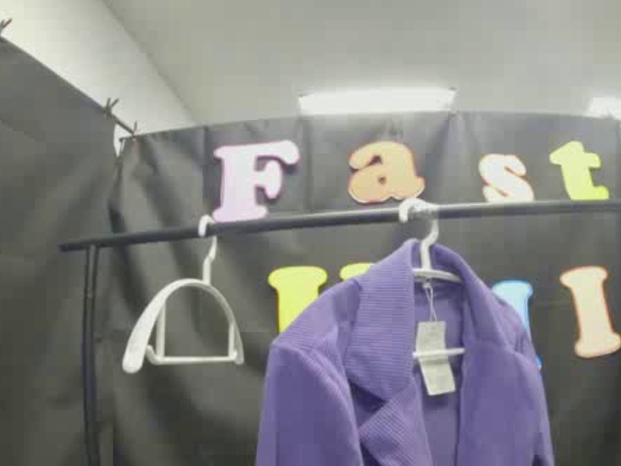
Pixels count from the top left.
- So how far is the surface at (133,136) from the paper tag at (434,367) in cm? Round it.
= 149
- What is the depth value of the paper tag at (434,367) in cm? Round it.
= 49
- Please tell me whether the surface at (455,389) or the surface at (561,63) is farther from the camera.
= surface at (561,63)
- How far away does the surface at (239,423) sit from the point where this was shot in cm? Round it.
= 100
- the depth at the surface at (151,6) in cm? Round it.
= 218
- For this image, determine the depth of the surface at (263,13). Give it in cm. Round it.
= 234
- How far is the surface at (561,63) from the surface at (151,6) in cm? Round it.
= 257
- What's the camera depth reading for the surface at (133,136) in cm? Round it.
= 158
